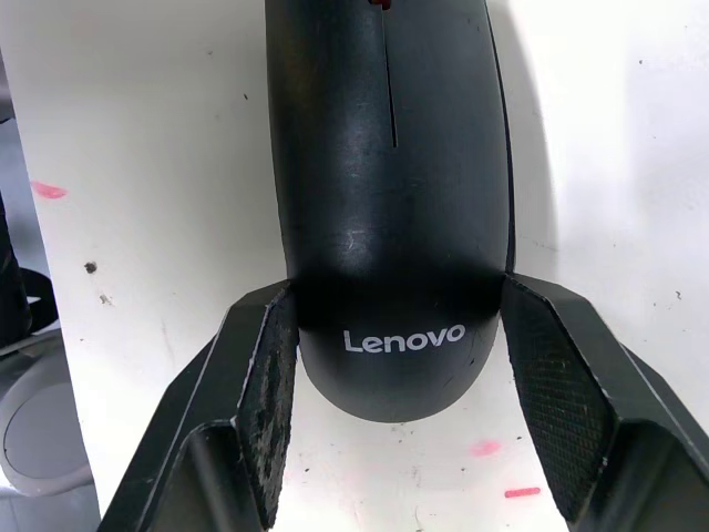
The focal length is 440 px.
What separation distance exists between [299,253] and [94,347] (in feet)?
0.286

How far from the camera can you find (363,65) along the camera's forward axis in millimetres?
86

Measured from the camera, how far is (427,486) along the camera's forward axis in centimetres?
14.5

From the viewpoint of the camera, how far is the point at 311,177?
0.090m

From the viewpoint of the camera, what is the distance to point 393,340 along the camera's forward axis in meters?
0.089

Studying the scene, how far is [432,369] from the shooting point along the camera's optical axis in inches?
3.64

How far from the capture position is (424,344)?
0.090 metres

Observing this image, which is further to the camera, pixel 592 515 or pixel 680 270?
pixel 680 270

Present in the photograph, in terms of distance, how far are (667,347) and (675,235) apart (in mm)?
35

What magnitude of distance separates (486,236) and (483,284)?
1.0cm

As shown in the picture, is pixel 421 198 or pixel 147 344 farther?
pixel 147 344

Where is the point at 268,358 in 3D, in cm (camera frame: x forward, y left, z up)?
(7.2, 1.4, -1.6)

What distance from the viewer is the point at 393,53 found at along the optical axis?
87 mm

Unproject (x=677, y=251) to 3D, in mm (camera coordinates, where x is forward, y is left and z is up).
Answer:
(131, -99, 3)

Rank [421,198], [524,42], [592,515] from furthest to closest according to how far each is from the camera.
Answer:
1. [524,42]
2. [421,198]
3. [592,515]

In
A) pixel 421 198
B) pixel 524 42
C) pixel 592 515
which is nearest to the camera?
pixel 592 515

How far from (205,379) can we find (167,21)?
10.7cm

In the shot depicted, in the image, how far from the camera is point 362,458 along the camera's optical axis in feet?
0.470

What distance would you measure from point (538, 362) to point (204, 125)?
10.6 cm

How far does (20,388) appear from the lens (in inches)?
10.26

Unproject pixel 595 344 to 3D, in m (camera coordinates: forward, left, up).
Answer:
(0.065, -0.036, -0.012)

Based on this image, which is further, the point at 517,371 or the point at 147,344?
the point at 147,344

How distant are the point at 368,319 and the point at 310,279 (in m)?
0.015
